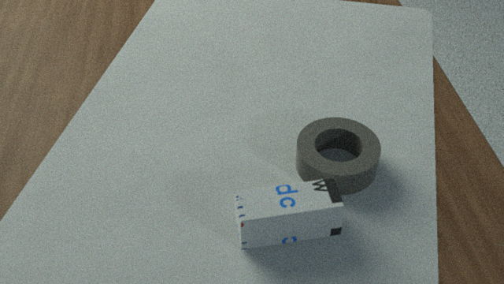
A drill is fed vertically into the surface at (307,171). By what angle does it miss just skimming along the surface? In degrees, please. 0
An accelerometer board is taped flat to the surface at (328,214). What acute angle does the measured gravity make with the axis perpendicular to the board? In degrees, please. 90
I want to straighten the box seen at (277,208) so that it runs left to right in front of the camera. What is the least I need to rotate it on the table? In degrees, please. 10
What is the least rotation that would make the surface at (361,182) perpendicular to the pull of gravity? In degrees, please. 90
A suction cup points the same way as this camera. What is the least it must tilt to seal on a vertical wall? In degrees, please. 44
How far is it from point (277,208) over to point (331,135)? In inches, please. 3.4
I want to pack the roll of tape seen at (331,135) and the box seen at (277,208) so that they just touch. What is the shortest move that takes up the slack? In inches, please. 0.4
